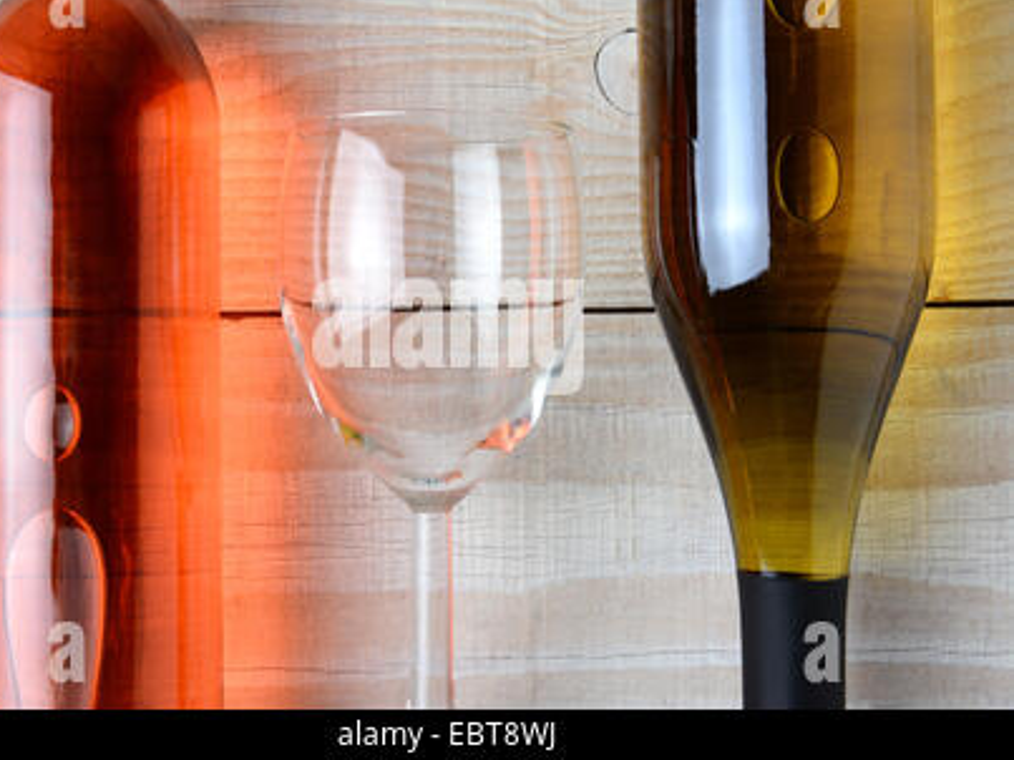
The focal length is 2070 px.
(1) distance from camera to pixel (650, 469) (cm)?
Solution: That's 62.2 centimetres.
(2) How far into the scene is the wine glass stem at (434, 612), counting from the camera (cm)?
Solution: Approximately 57.8 centimetres.
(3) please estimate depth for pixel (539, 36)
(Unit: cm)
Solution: Its depth is about 63.0 centimetres.
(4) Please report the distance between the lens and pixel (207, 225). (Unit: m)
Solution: Close to 0.599 metres.
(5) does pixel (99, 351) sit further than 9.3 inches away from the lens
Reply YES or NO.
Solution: YES
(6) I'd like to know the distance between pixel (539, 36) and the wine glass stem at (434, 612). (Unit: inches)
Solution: Estimated: 7.1 inches.
